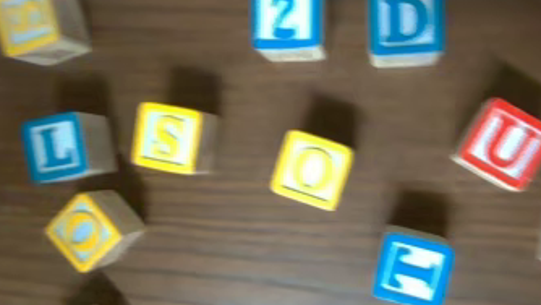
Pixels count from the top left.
What's the minimum gripper opening that fits around the yellow-faced cube @ (311, 171)?
[1] 31 millimetres
[2] 8 millimetres
[3] 16 millimetres
[4] 61 millimetres
=> [1] 31 millimetres
Where along the depth axis is the yellow cube @ (96, 227), counting from the camera?
[1] 136 millimetres
[2] 72 millimetres
[3] 38 millimetres
[4] 255 millimetres
=> [4] 255 millimetres
